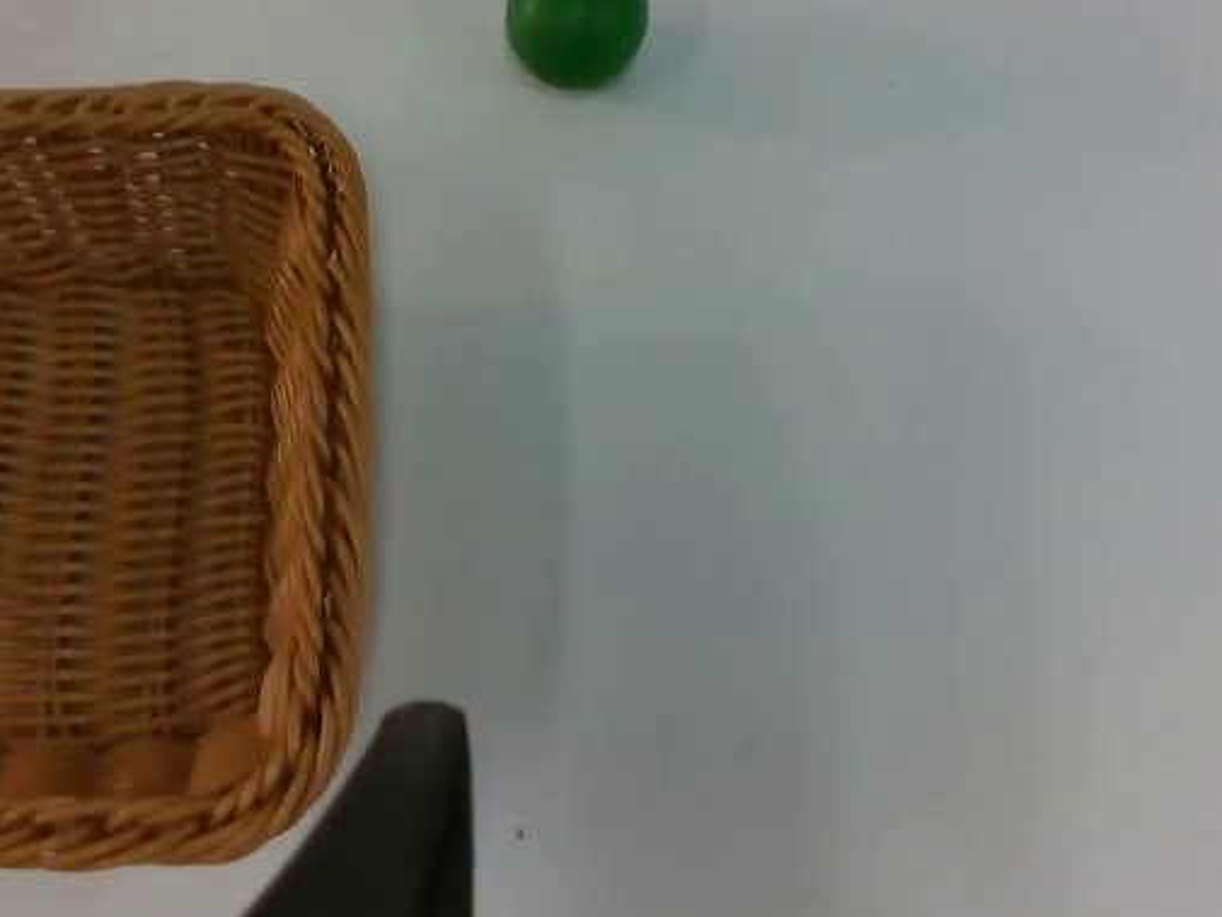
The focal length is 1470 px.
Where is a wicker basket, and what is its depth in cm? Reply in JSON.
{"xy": [68, 315], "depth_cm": 41.7}
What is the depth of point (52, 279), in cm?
41.8
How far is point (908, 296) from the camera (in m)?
0.43
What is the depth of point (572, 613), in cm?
39.5
